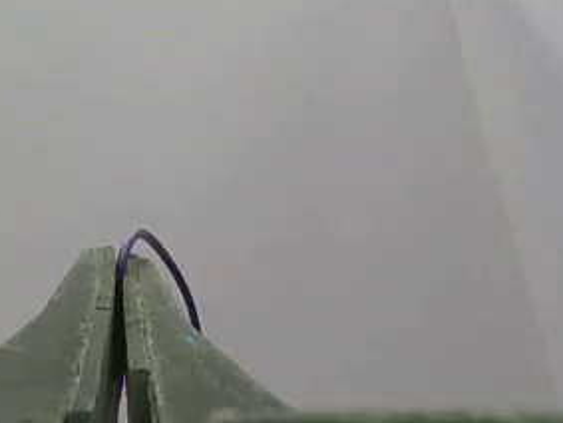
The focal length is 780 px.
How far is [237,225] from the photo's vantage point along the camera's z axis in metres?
0.769

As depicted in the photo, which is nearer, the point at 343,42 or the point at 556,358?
the point at 343,42

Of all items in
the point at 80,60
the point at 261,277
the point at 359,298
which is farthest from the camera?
the point at 359,298

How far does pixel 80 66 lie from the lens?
68.8 cm

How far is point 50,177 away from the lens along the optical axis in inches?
26.28

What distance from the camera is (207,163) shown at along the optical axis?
0.754 metres

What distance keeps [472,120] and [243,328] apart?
14.82 inches

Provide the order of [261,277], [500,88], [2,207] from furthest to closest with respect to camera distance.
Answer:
[500,88], [261,277], [2,207]

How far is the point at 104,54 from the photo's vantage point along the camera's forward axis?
70.1 centimetres

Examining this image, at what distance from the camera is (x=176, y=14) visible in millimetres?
743

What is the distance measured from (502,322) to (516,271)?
0.204ft

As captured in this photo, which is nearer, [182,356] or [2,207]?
[182,356]

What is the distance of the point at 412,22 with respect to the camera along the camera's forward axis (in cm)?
90.5

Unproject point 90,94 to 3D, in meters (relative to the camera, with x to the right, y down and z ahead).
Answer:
(-0.173, -0.107, 0.692)

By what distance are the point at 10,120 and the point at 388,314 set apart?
17.56 inches

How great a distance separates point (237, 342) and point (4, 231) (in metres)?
0.251

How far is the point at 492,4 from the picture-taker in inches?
34.98

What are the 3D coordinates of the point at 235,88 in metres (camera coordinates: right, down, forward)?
(-0.046, -0.122, 0.776)

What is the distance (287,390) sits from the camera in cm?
79.0

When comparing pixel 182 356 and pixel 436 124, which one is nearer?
pixel 182 356

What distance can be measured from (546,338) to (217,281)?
0.432 meters

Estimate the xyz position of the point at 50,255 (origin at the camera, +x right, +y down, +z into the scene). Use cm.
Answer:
(-20.1, 3.9, 66.4)

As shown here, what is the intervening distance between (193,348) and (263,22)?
0.732 m
